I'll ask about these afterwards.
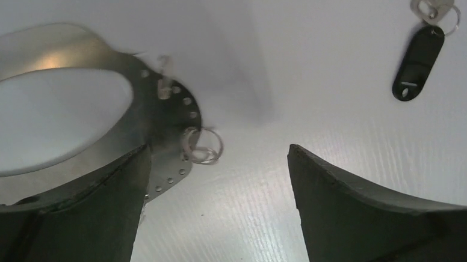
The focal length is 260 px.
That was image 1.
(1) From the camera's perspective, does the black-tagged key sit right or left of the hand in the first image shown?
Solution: right
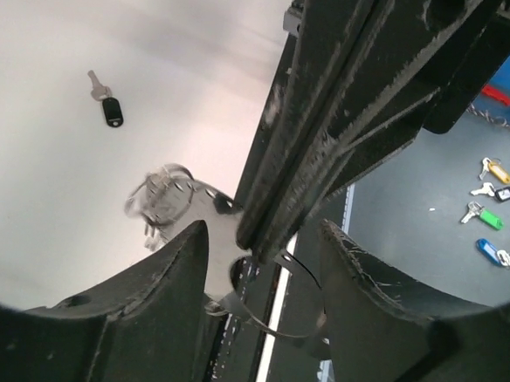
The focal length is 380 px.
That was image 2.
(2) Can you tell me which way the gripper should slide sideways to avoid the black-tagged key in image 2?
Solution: right
